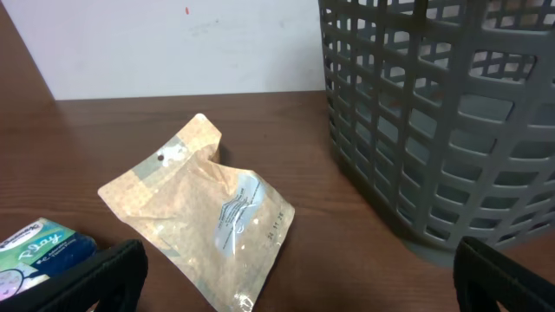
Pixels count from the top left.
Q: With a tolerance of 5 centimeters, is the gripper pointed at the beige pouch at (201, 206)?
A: No
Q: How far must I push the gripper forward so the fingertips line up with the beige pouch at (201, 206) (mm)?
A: 159 millimeters
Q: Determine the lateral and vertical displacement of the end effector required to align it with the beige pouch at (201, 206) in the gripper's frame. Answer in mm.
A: Left: 77 millimeters, down: 96 millimeters
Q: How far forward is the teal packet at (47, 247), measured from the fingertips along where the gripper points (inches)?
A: 3.9 inches
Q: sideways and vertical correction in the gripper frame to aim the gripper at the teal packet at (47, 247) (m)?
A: Left: 0.187 meters, down: 0.093 meters
